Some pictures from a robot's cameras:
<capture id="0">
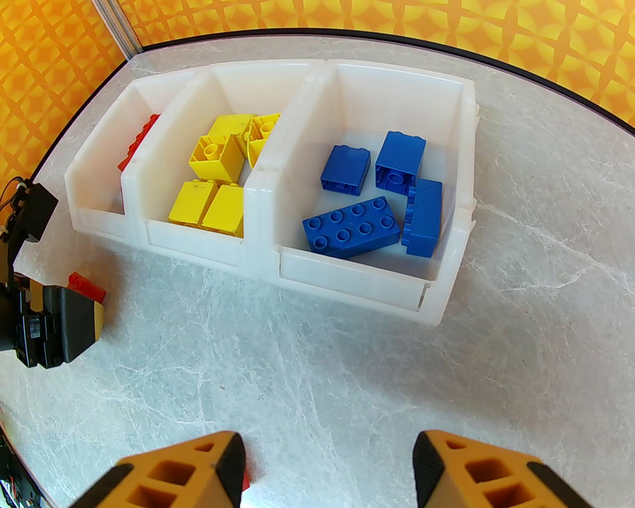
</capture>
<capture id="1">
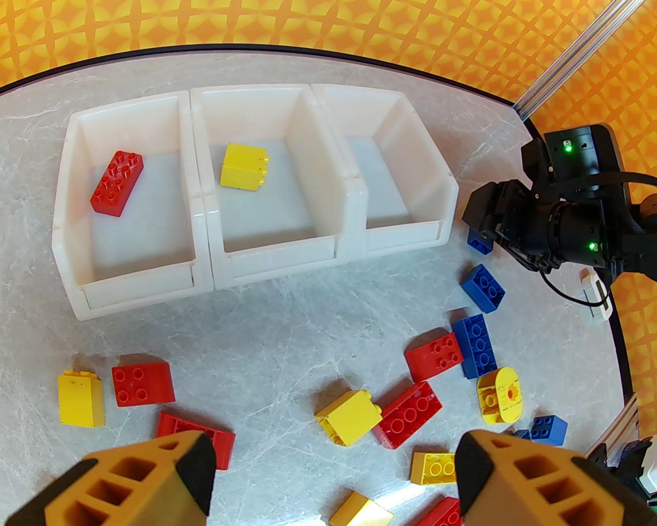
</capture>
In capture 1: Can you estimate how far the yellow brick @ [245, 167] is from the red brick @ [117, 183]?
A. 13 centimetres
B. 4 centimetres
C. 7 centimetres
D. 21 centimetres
A
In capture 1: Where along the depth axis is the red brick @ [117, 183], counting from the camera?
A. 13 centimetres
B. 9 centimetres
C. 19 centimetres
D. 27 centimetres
D
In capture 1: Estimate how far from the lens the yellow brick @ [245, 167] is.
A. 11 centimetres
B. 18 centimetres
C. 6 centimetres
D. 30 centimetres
D
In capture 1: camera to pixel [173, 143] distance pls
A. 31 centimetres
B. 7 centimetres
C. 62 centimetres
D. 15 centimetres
A
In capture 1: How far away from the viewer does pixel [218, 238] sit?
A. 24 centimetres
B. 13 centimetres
A
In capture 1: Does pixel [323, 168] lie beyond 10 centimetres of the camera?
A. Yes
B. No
A
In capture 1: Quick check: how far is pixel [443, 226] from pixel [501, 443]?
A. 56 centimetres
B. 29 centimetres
B
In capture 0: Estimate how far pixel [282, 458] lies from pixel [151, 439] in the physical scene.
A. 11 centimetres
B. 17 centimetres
A
